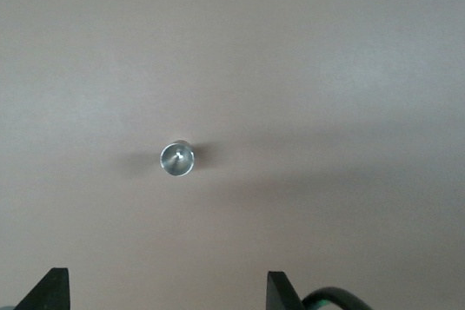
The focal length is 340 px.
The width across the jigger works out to 0.050 m.
